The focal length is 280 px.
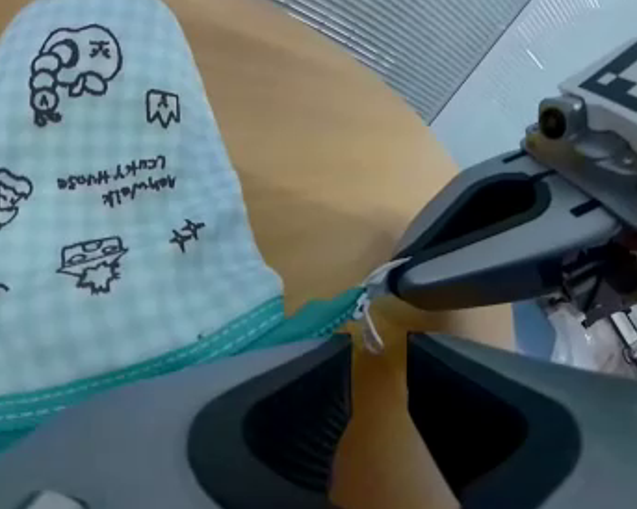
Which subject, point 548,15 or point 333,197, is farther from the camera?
point 548,15

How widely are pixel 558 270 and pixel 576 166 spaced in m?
0.056

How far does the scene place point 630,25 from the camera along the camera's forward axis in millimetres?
486

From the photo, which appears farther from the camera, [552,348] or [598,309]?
[552,348]

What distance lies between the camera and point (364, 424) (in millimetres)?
121

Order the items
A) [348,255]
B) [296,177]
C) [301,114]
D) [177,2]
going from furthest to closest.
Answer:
[177,2] → [301,114] → [296,177] → [348,255]

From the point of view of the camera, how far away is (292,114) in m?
0.253

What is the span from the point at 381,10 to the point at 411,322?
2.840ft

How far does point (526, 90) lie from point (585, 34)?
1.260ft

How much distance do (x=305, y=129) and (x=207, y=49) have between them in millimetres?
150

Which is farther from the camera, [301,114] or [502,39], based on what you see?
[502,39]

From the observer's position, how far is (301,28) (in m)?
0.506

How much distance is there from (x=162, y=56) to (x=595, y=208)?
0.216 m

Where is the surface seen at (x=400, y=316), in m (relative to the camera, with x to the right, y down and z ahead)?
(0.049, 0.040, 0.170)

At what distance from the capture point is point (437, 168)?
0.358 meters

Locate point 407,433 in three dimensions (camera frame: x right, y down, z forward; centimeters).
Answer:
(3.8, 8.9, 12.5)

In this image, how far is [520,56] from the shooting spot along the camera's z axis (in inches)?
27.73

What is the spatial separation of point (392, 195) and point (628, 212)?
0.628ft

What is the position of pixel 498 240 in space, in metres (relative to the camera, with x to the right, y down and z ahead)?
(0.076, -0.004, 0.104)

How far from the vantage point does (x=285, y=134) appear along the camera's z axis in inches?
8.91

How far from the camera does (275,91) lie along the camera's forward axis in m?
0.264

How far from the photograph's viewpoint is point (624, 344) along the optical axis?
2084 mm

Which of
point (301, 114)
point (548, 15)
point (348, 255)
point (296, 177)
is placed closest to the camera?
point (348, 255)
